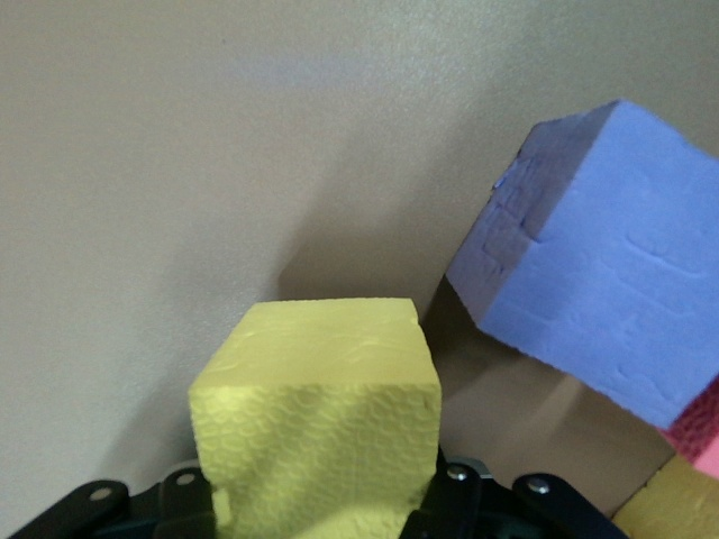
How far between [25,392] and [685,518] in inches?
10.88

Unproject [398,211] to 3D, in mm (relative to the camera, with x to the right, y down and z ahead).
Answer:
(13, -22, 162)

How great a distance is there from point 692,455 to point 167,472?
140 mm

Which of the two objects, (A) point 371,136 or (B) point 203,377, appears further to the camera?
(A) point 371,136

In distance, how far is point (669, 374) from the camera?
4.25 inches

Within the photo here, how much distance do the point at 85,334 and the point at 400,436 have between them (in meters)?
0.150

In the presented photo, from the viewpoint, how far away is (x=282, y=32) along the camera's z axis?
5.85 inches

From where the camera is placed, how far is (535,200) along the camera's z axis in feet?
0.375

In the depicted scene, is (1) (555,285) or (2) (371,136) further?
(2) (371,136)

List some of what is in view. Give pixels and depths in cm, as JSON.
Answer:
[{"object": "yellow block", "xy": [320, 417], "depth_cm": 10.3}, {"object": "purple block", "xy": [595, 292], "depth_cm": 10.4}]

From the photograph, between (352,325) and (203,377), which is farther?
(352,325)

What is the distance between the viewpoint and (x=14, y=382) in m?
0.192

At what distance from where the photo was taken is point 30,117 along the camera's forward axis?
0.162m

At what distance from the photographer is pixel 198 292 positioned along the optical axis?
0.575ft

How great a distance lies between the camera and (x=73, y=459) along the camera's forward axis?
201mm

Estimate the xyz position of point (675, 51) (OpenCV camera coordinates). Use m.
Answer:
(0.103, -0.072, 0.142)

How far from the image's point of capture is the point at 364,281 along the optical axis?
169 mm

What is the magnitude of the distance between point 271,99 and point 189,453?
0.514 feet
